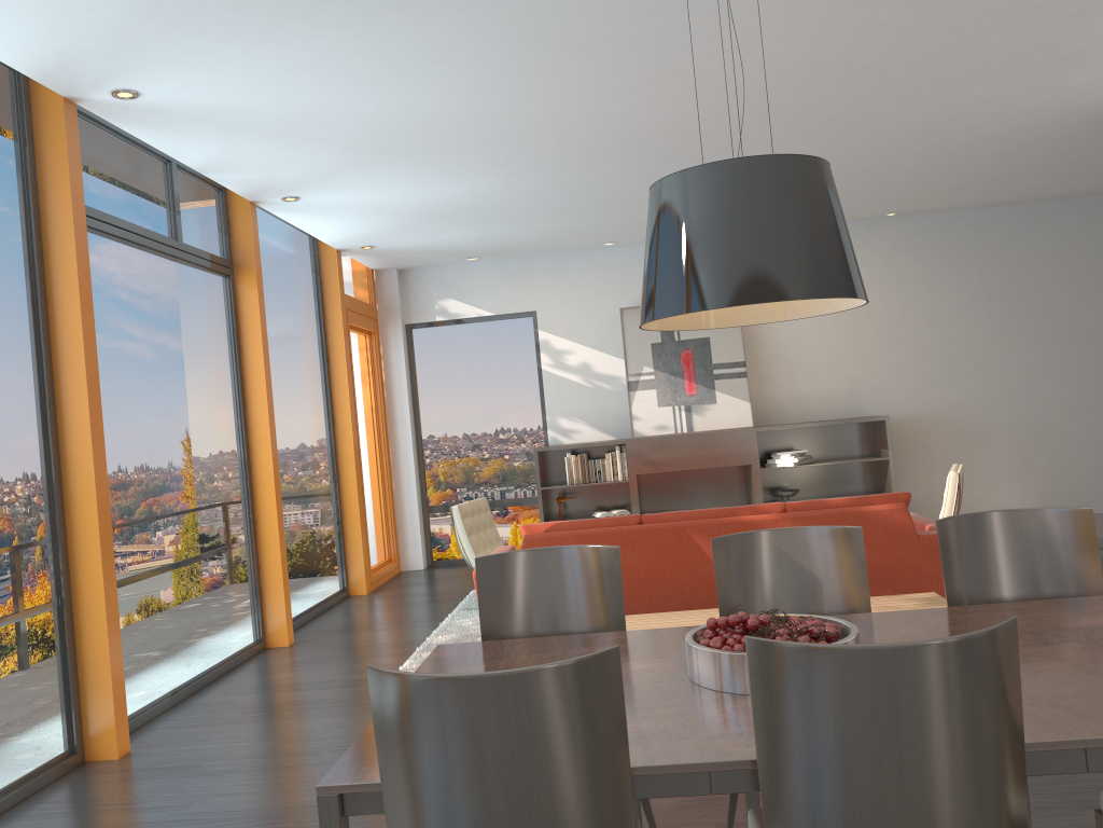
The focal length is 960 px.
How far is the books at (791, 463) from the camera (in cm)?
927.4
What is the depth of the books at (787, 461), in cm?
927.5
